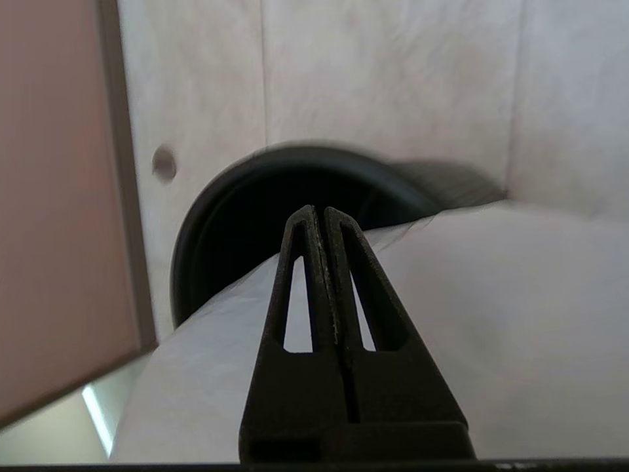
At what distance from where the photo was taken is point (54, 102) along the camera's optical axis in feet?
2.065

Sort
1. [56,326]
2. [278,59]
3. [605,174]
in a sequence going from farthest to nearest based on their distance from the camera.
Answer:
1. [56,326]
2. [278,59]
3. [605,174]

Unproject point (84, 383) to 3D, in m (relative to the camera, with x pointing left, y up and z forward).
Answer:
(0.416, -0.265, 0.727)

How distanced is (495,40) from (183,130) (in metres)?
0.464

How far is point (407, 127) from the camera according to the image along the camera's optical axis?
1.554 ft

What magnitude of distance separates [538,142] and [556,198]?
56 mm

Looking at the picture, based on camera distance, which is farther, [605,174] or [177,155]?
[177,155]

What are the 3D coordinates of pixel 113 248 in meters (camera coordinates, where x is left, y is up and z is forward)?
(0.366, -0.023, 0.740)

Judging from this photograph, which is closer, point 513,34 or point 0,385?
point 513,34

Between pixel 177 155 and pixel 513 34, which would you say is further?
pixel 177 155

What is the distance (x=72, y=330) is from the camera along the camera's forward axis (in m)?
0.695

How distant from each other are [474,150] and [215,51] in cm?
39.2

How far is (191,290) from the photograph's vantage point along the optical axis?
34.3cm

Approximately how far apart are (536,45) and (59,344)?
77.8 cm

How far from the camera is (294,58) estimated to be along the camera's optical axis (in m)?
0.535

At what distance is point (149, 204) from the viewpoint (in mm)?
755

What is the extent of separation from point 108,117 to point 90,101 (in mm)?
38

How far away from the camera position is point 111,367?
77.0 cm

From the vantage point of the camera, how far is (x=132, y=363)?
2.682 ft

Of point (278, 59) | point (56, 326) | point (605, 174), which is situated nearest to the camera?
point (605, 174)

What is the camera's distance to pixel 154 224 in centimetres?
75.8

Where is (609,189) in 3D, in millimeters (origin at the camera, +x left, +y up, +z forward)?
(-263, 41, 390)

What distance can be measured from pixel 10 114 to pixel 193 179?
0.275 meters
